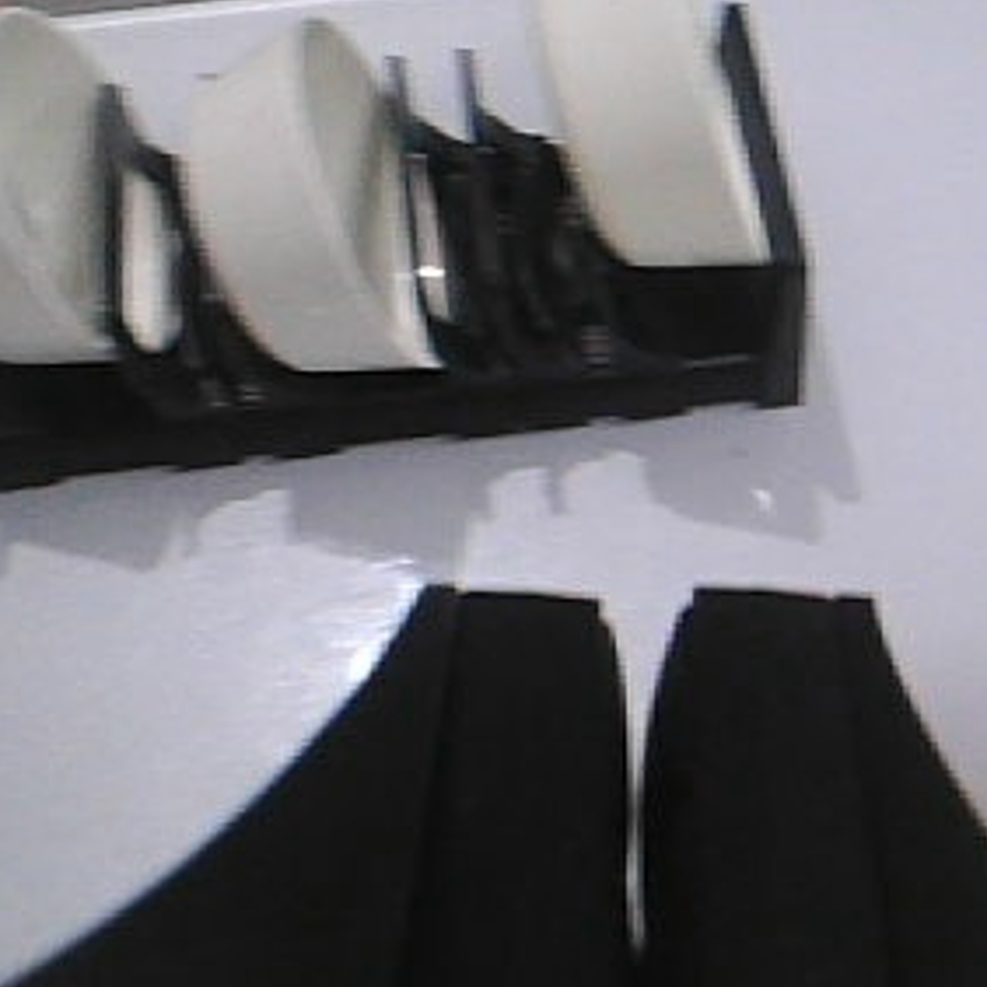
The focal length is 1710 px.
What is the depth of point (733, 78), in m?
0.578
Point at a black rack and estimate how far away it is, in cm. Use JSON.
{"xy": [554, 334], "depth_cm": 58.6}
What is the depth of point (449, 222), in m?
0.606
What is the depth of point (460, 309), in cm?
58.6
